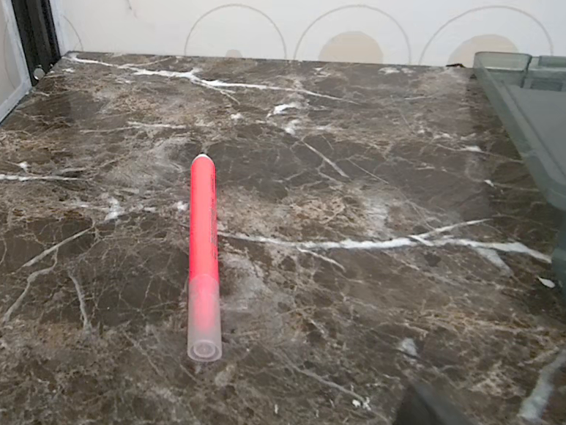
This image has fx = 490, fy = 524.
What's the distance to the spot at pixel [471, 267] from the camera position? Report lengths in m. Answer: Looks like 0.294m.
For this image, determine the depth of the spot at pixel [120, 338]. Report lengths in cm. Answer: Around 23.9cm.
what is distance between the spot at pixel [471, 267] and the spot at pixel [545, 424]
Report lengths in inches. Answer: Close to 3.0in.
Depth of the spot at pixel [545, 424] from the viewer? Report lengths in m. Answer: Approximately 0.238m.
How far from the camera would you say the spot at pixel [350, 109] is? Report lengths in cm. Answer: 40.1cm, roughly.
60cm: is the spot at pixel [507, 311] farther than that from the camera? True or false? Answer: false
